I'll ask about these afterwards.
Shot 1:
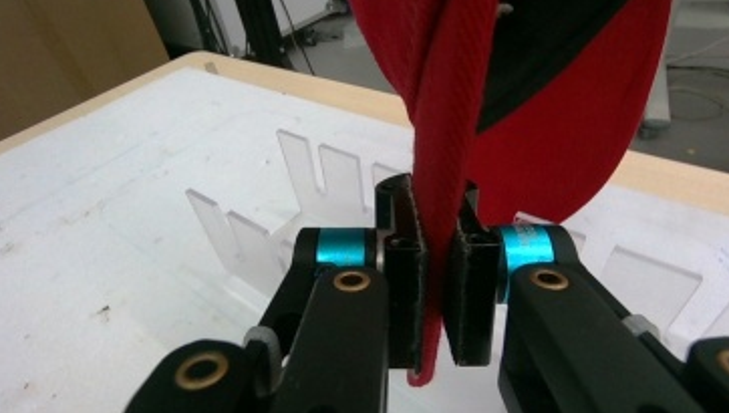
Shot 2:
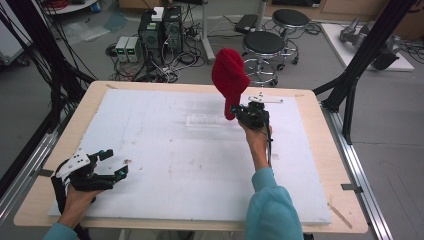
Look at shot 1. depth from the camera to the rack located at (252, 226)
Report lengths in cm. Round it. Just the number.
20
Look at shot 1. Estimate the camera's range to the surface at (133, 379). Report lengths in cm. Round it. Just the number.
23
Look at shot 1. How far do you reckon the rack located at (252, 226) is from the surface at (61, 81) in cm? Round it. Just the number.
184
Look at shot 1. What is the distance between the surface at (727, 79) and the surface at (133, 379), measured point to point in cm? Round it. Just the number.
201
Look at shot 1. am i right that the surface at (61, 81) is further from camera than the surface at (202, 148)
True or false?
True.
